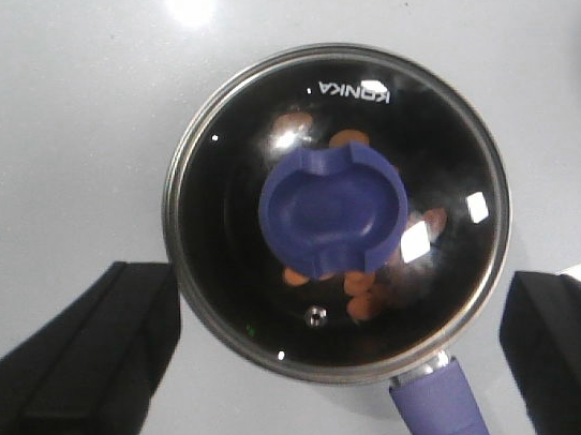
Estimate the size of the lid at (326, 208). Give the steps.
Real size ≈ 17.3 cm
Endpoints: (183, 137), (490, 290)
Size in the image = √((490 - 183)² + (290 - 137)²) = 343 px
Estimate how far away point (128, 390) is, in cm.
7.8
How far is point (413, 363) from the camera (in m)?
0.259
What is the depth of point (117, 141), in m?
0.357
